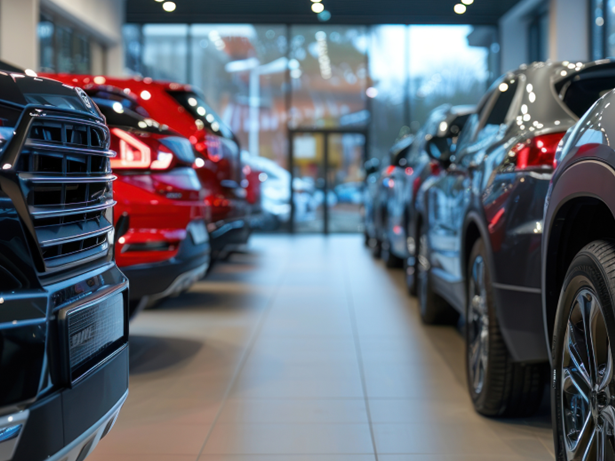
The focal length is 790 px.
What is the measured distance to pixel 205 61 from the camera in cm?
1942

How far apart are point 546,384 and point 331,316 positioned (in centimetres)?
300

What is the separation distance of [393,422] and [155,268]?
66.0 inches

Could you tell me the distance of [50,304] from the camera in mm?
1702

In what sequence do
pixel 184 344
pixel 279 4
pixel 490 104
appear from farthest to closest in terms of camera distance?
1. pixel 279 4
2. pixel 184 344
3. pixel 490 104

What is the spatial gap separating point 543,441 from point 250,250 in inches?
436

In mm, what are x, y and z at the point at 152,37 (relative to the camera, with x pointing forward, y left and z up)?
(19384, 3756, 4693)

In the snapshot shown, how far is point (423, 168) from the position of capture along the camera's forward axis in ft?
21.2

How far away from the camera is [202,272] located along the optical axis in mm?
5134

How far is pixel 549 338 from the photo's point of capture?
8.57 ft

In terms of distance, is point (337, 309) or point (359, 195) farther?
point (359, 195)

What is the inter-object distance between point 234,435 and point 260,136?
54.0ft

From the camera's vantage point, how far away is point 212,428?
368cm

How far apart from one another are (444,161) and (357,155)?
15232mm

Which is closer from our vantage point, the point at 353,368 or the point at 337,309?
the point at 353,368

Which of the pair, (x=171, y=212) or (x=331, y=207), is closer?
(x=171, y=212)

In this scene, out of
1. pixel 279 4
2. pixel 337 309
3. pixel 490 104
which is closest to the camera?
pixel 490 104

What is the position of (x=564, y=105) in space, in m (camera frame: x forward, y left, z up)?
(3.61, -1.20, 0.58)

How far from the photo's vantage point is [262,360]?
5079 mm

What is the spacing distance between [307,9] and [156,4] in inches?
131

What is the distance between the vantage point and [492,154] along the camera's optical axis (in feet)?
12.1

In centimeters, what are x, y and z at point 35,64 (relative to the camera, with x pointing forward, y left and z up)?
(1187, 400, 245)

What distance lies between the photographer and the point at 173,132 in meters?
5.12
